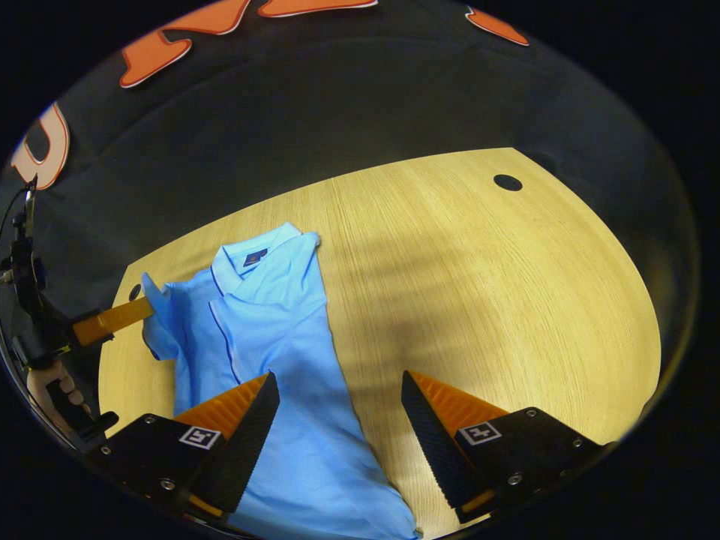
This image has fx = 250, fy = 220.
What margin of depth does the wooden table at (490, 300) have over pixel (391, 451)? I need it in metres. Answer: 0.077
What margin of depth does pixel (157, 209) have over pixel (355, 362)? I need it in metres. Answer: 0.131
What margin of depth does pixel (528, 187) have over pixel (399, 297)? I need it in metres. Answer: 0.071
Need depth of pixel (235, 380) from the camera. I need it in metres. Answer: 0.227
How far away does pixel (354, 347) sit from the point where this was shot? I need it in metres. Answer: 0.237
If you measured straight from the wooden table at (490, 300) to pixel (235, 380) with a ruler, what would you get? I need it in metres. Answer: 0.309
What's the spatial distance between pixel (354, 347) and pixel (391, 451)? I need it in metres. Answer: 0.130
